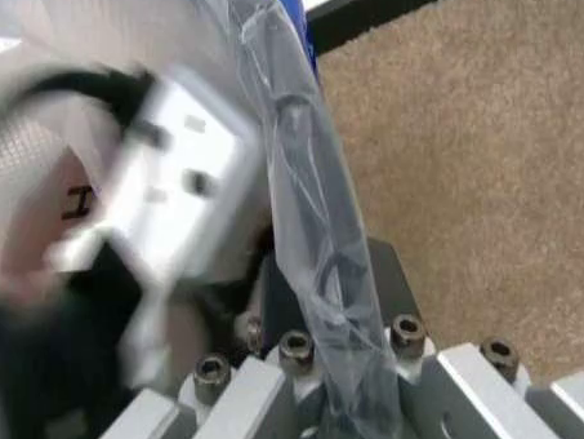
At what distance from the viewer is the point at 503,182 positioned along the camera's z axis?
1.276 ft

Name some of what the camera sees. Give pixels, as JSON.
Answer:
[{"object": "garbage bag", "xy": [310, 204]}]

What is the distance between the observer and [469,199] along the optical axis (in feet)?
1.303

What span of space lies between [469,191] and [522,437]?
36.0cm

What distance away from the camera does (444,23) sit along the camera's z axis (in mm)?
446

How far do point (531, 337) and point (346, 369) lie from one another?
325mm

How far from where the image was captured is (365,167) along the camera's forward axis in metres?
0.444

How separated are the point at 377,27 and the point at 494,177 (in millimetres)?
180

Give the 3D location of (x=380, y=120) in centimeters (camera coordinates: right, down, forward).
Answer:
(9.3, -7.8, 44.9)

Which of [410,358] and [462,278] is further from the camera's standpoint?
[462,278]

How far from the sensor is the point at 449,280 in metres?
0.386

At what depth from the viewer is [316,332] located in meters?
0.092

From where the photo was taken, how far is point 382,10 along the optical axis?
46.1 cm

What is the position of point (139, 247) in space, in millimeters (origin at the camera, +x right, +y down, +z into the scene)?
(-49, 7, 132)

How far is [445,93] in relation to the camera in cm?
43.0

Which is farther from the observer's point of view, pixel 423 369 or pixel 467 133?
pixel 467 133

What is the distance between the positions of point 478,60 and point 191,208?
1.255ft

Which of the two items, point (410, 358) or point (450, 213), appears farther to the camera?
point (450, 213)
